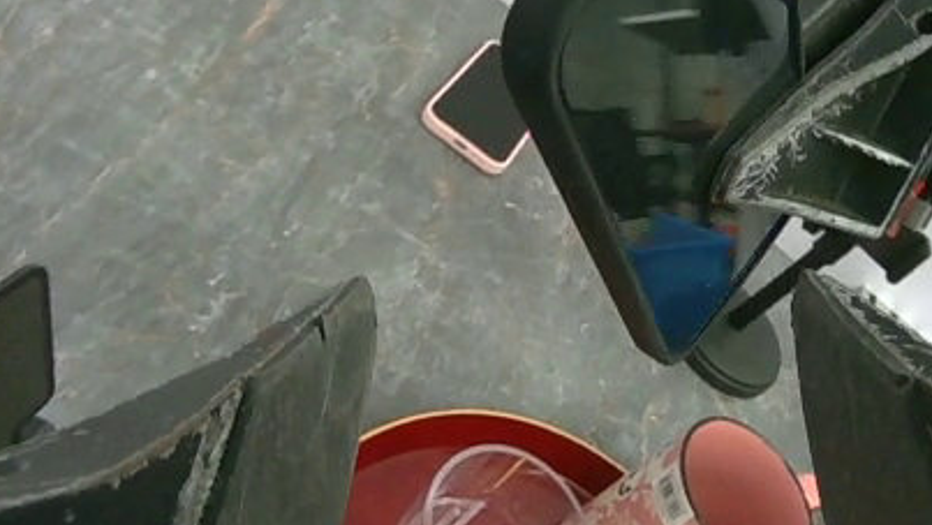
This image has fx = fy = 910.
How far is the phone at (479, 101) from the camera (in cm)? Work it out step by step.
Actual span ≈ 7.7 cm
Edge pixels: (454, 77), (524, 144)
Span in pixels = √((524 - 454)² + (144 - 77)²) = 97 px
Distance from the camera = focal length × actual span / span in pixels = 910 × 7.7 / 97 = 72.2 cm
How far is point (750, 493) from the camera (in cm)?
45.0
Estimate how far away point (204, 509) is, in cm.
8.4
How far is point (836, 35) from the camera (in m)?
0.264
